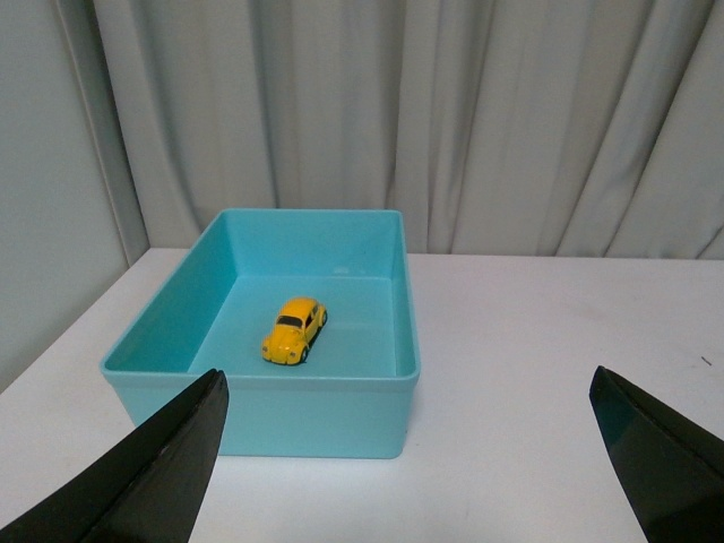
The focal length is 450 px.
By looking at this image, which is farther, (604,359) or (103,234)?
(103,234)

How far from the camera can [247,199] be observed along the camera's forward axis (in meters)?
0.64

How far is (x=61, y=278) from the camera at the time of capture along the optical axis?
1.718 feet

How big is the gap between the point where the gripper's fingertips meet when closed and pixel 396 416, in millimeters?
253

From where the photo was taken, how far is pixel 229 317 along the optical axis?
545 millimetres

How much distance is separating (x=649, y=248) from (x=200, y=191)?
0.67 meters

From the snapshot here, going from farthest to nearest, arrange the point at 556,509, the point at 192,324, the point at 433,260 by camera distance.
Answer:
the point at 433,260 → the point at 192,324 → the point at 556,509

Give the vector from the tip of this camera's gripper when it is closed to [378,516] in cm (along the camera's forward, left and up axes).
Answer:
(23.1, -0.4, -15.5)

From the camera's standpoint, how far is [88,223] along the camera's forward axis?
22.39 inches

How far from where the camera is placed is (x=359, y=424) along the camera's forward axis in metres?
0.35

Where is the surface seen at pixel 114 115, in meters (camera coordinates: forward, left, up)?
(0.604, 0.333, 0.219)

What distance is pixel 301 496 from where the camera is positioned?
1.137 feet

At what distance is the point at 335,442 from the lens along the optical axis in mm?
364

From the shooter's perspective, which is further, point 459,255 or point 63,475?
point 459,255

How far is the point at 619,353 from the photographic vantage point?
1.646 ft

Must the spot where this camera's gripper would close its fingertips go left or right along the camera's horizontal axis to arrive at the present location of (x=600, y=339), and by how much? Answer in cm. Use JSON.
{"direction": "right", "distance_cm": 27.0}

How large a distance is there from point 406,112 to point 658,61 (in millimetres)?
309

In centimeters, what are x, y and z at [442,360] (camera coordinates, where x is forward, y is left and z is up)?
(48.8, -8.8, -8.9)

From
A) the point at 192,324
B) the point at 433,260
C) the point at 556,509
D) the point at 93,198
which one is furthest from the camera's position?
the point at 433,260

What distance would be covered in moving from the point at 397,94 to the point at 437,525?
48.6 centimetres

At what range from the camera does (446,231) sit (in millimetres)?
669

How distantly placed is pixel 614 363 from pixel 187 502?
51.0cm

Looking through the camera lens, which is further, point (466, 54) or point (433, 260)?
point (433, 260)

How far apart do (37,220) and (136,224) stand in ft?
0.61

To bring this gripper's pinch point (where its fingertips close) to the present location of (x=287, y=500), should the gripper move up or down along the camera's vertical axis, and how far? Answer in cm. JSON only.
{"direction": "down", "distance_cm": 14.8}

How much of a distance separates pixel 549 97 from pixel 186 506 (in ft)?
2.01

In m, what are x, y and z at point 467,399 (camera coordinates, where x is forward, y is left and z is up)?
(0.435, -0.102, -0.118)
